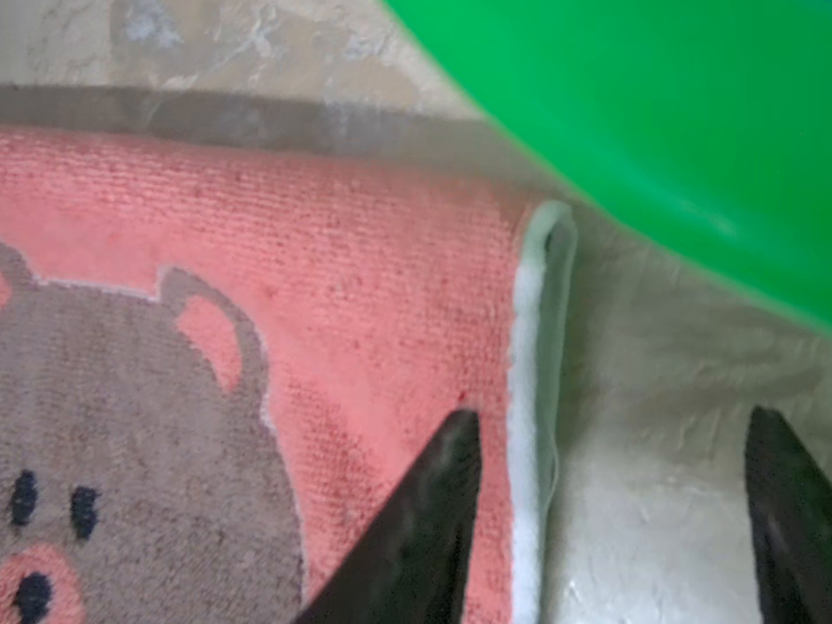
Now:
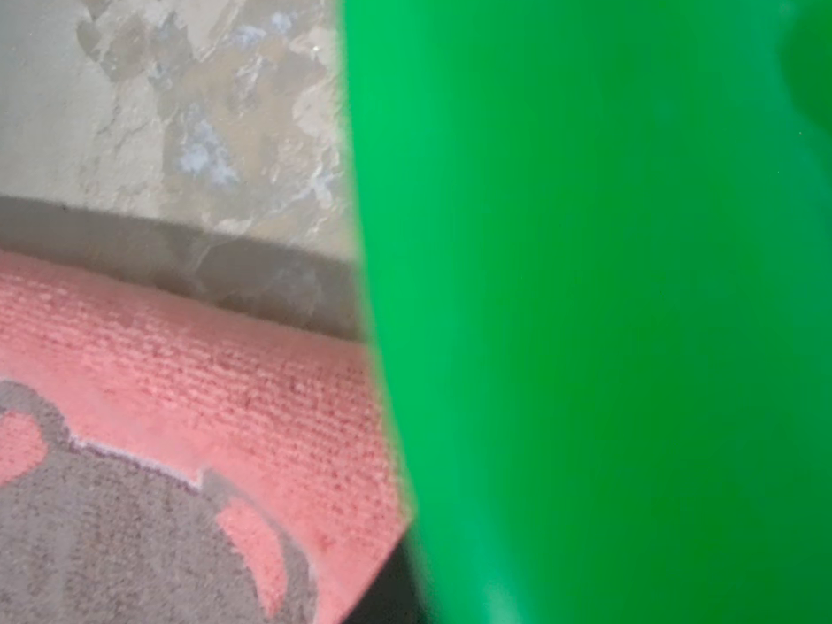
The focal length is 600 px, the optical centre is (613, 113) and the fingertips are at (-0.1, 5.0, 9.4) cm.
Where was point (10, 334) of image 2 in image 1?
out of view
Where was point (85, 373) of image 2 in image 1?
[45, 197]
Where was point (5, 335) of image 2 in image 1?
out of view
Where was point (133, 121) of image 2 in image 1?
[78, 2]
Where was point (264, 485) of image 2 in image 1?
[215, 255]
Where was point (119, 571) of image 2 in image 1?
[86, 382]
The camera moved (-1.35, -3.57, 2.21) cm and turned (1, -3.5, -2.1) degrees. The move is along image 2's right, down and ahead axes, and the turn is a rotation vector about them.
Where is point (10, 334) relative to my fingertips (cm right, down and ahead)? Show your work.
Same point in image 1: out of view, so can't triangulate
Depth by eye ≈ 15.8 cm
Right of the camera ≈ -16.0 cm
Down from the camera ≈ 5.5 cm
From the fingertips = (right, down, depth) − fingertips = (-16.0, 5.5, 15.8) − (-0.1, 5.0, 9.4) = (-15.9, 0.5, 6.4) cm
Would the fingertips close on that exact spot? no
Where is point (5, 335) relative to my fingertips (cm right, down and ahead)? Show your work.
Same point in image 1: out of view, so can't triangulate
Depth by eye ≈ 15.8 cm
Right of the camera ≈ -16.1 cm
Down from the camera ≈ 5.5 cm
From the fingertips = (right, down, depth) − fingertips = (-16.1, 5.5, 15.8) − (-0.1, 5.0, 9.4) = (-16.0, 0.5, 6.4) cm
Would the fingertips close on that exact spot? no
